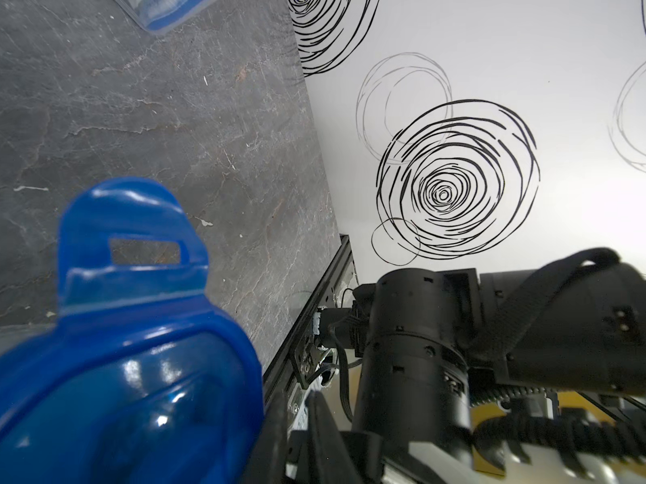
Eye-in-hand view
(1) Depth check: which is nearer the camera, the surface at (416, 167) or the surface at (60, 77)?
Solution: surface at (60, 77)
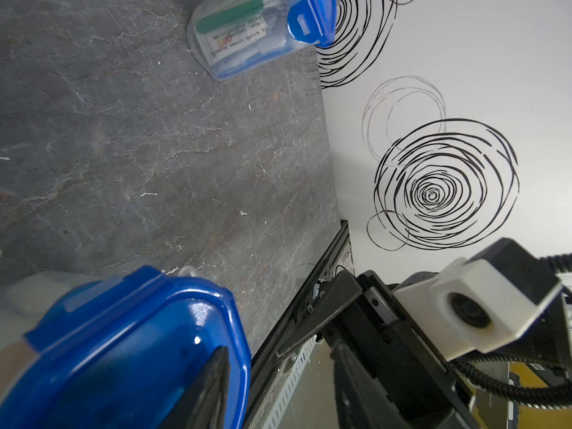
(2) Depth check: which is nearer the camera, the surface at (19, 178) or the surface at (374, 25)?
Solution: surface at (19, 178)
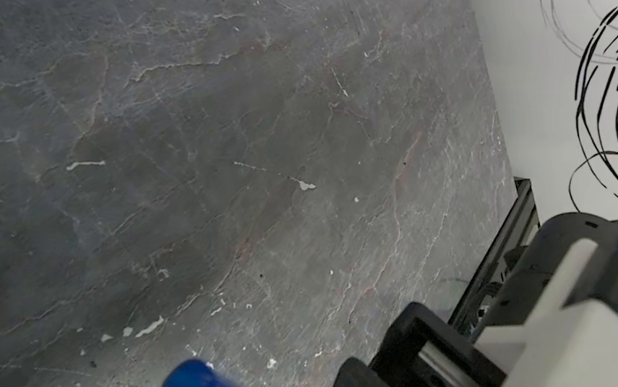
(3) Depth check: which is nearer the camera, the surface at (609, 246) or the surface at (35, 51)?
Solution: surface at (609, 246)
